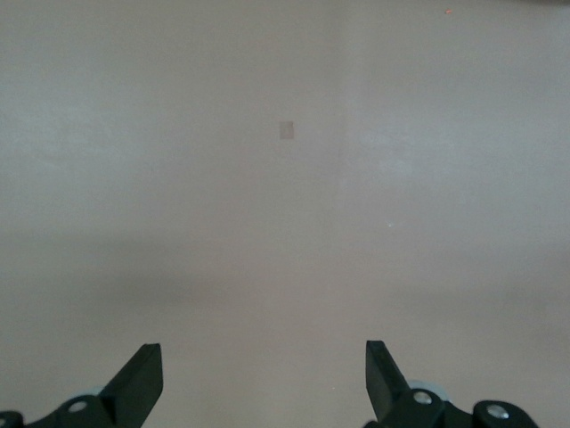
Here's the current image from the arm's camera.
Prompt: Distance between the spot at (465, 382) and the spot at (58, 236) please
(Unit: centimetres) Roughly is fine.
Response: Approximately 78 centimetres.

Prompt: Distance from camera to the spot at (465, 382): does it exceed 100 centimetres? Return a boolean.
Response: false

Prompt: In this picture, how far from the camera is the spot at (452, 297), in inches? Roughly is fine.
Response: Close to 25 inches.

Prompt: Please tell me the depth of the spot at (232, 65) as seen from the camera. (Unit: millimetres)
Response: Roughly 568 millimetres from the viewpoint.

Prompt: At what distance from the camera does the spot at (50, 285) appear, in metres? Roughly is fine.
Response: Roughly 0.59 metres from the viewpoint.

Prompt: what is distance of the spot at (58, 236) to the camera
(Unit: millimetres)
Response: It's about 581 millimetres away.

